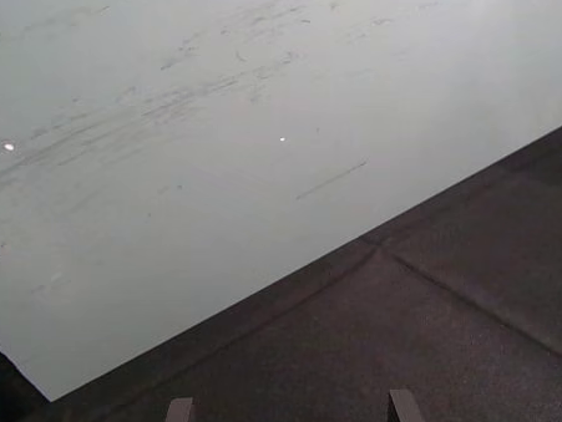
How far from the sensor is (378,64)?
2.212ft

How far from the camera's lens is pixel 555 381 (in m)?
0.299

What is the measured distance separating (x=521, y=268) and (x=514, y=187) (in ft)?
0.501

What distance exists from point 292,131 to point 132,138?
8.25 inches

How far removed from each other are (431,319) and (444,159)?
0.392 metres

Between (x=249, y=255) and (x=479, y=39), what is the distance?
0.444 metres

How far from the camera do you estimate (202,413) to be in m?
0.408

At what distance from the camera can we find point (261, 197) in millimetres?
683

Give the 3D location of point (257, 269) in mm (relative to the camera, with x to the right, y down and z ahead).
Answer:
(-34, 83, 701)

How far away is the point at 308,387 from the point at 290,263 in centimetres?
33.1

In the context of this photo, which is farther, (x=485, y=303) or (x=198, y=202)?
(x=198, y=202)

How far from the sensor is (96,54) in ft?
2.016

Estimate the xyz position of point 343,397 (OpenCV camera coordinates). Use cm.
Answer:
(4.6, 13.8, 36.1)

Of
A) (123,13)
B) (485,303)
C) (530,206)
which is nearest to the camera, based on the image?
(485,303)

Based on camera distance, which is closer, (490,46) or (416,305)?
(416,305)

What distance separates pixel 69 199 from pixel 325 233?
35.1cm

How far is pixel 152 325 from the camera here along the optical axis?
69.0 centimetres

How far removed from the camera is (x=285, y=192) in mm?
689

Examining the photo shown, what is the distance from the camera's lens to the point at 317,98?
667 millimetres

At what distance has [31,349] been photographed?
2.174 ft

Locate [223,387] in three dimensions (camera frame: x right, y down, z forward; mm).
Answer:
(-50, 155, 428)

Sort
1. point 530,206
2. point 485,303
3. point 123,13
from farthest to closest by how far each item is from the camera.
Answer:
point 123,13 → point 530,206 → point 485,303
